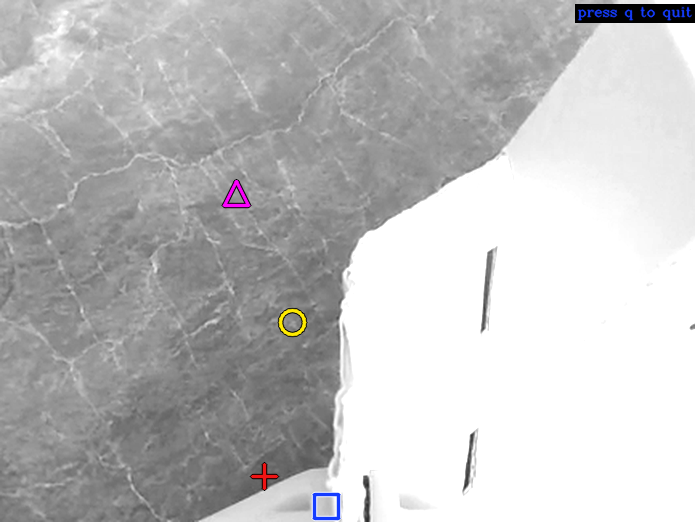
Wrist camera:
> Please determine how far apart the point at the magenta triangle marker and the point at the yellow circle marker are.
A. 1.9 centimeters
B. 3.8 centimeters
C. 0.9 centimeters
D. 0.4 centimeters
B
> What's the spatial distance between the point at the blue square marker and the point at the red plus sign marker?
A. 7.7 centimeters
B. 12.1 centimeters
A
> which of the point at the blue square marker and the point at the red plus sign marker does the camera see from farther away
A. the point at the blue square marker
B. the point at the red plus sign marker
B
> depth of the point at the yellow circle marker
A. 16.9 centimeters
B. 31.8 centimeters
A
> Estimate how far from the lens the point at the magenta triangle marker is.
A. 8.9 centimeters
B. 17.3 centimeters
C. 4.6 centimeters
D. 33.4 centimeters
B
